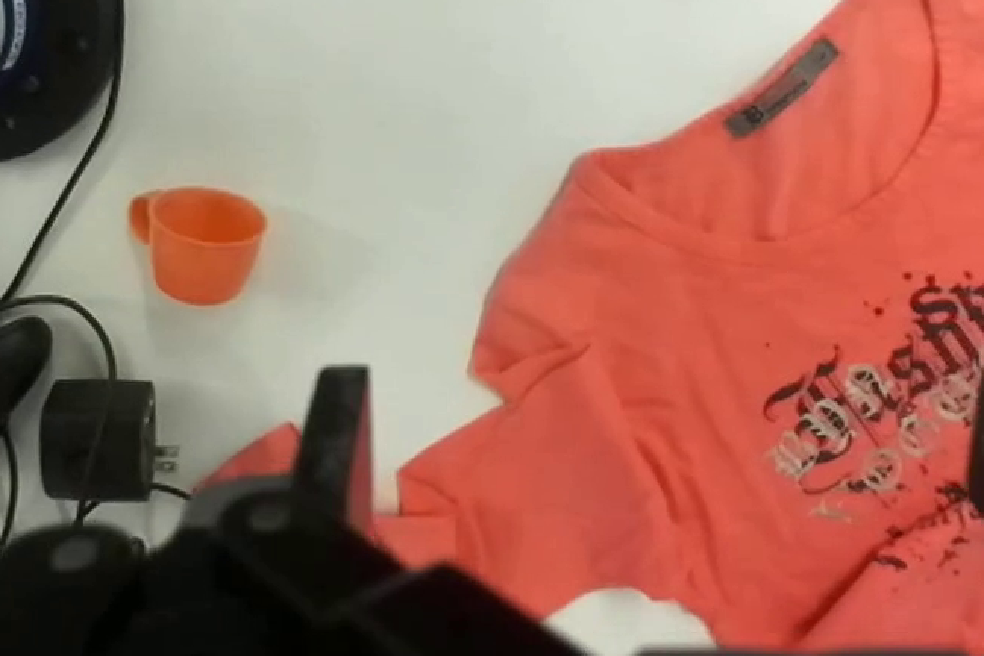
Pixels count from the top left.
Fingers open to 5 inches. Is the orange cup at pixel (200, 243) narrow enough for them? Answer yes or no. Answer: Yes.
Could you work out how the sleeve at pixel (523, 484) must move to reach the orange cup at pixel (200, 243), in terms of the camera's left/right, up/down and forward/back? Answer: 6.2 inches left, 5.2 inches up and 3.6 inches back.
